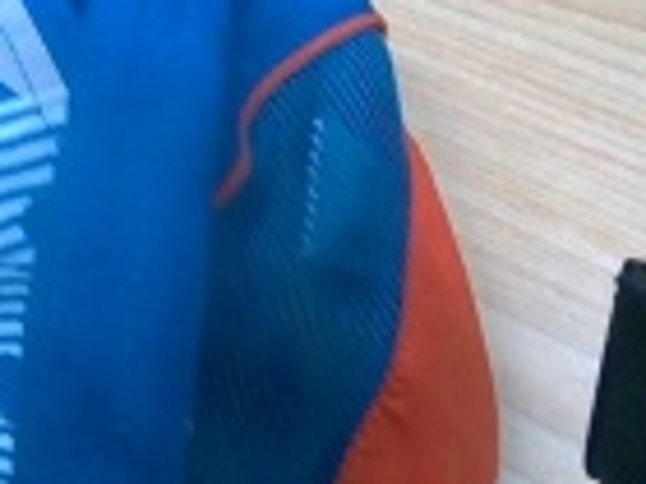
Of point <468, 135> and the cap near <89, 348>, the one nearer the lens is the cap near <89, 348>.
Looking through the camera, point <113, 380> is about 117 millimeters away.
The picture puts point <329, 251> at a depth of 171 millimeters.
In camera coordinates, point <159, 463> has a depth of 115 millimeters.
